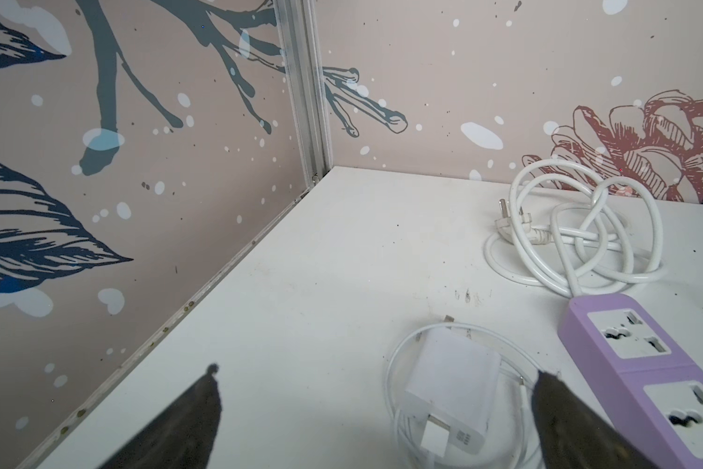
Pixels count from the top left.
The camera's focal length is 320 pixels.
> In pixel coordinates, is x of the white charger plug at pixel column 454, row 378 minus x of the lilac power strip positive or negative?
negative
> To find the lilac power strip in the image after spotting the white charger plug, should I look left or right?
right
